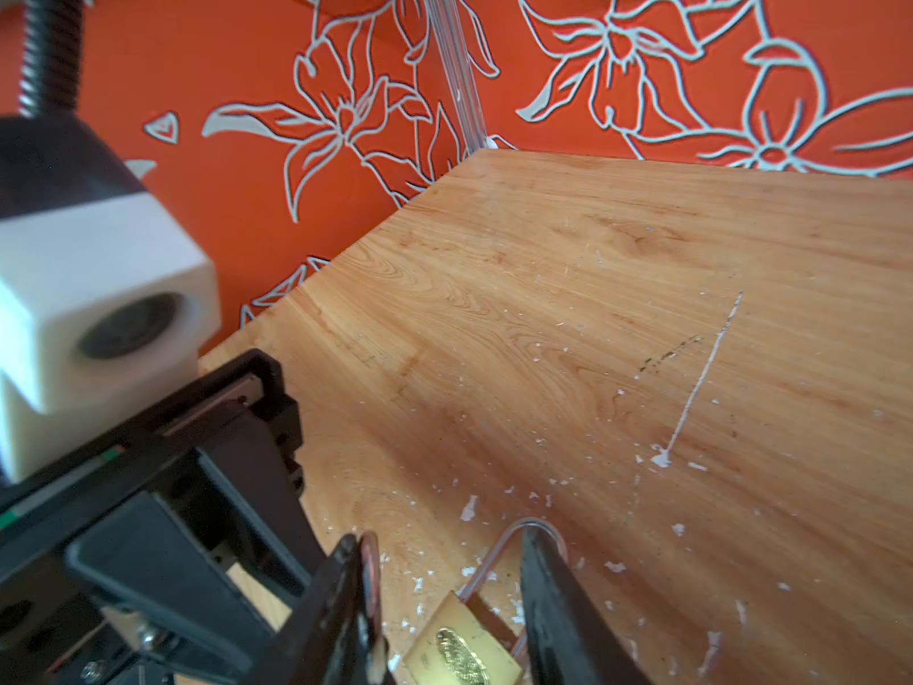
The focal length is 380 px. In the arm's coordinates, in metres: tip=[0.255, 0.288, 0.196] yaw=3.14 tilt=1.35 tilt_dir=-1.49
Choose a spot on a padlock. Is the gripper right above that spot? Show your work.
Padlock: at (462, 649)
Going straight down, the gripper lands: below the image
Offset right in the image ≈ -0.048 m
Offset up in the image ≈ 0.018 m
Image right, in the arm's axes = (cos(yaw), sin(yaw)) = (cos(3.14), sin(3.14)) = (-1.000, 0.002)
Image up, in the arm's axes = (-sin(yaw), cos(yaw)) = (-0.002, -1.000)
Move = offset right × image right + offset up × image up = -0.048 × (-1.000, 0.002) + 0.018 × (-0.002, -1.000) = (0.048, -0.018) m
Goal = tip + move = (0.255, 0.288) + (0.048, -0.018) = (0.303, 0.270) m
Length of the move = √(0.048² + (-0.018)²) = 0.051 m
Lined up (within 0.02 m)? 0.051 ≥ 0.02, so no
